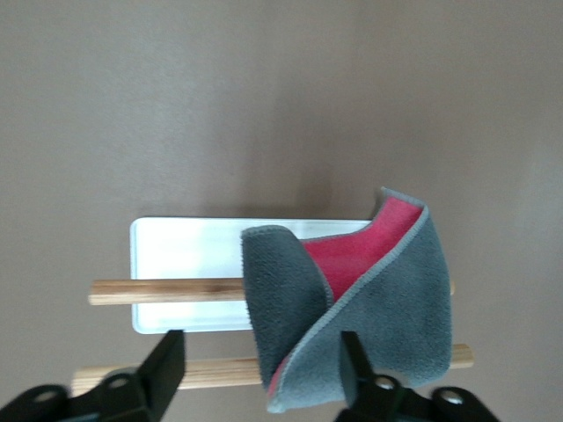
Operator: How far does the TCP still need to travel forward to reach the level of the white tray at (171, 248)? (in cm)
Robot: 14.0
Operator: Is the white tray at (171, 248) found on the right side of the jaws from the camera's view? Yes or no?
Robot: No.
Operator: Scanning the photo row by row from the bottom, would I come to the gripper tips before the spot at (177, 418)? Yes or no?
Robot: No.
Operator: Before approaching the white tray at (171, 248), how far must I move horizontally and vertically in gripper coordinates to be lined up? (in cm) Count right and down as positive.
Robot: [-9.0, -2.0]
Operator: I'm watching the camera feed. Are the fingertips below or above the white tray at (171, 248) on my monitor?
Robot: Below.
